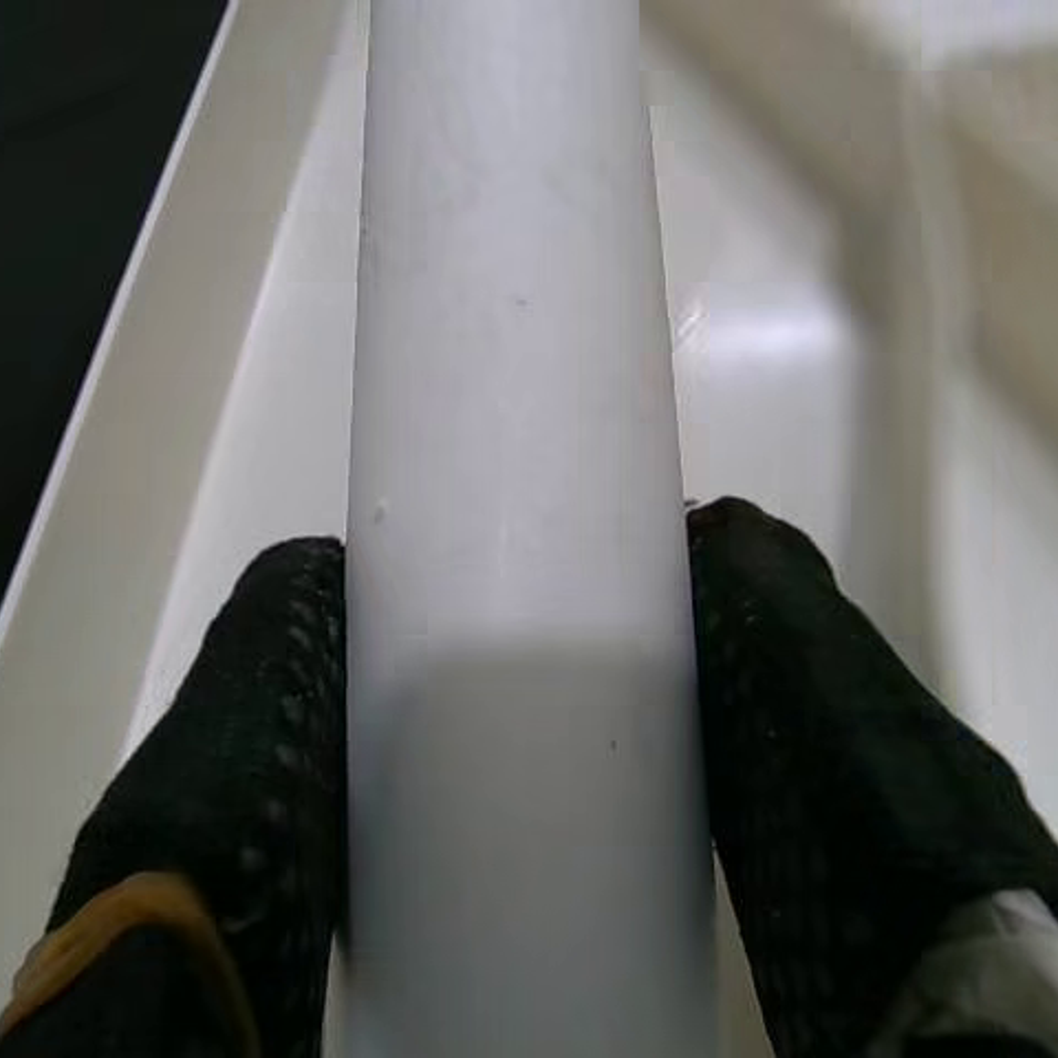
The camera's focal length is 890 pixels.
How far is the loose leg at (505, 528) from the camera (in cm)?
8.5
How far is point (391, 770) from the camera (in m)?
0.074
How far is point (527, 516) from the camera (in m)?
0.077
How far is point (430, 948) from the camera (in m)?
0.068
